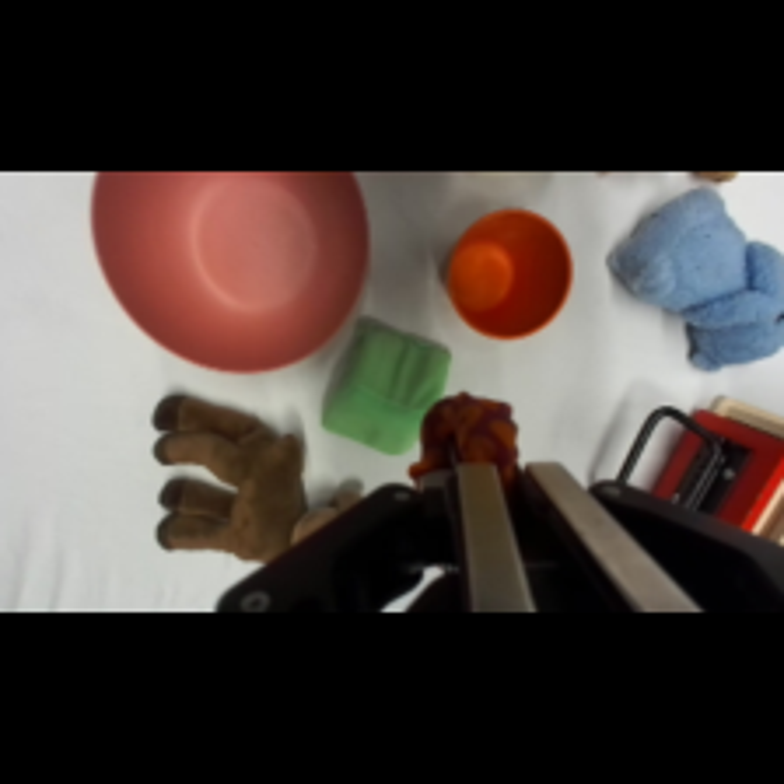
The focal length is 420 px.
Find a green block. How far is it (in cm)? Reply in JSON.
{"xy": [386, 386], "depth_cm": 32.1}
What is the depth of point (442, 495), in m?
0.113
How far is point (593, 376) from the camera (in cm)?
37.2
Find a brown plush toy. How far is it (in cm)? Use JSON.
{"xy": [229, 481], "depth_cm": 32.3}
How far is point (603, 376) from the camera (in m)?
0.373
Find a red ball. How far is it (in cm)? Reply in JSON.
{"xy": [463, 425], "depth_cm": 13.8}
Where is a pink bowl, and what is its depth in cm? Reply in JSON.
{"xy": [229, 264], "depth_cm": 33.1}
